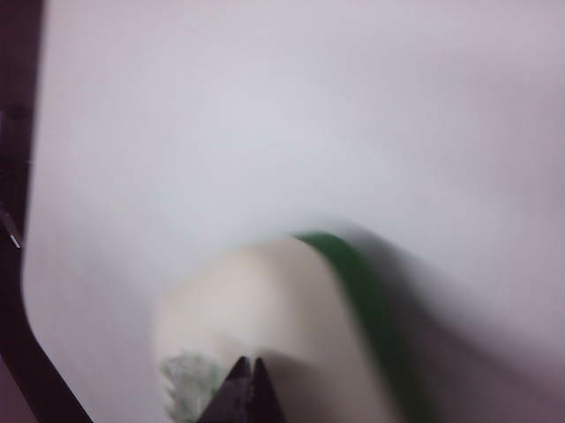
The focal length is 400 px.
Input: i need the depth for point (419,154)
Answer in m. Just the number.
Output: 0.141
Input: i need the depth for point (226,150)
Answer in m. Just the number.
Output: 0.196
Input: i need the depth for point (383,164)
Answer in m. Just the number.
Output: 0.149
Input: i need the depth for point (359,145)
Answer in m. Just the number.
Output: 0.154
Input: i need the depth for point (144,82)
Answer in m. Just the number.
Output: 0.232
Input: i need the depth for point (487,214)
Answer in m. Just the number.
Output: 0.130
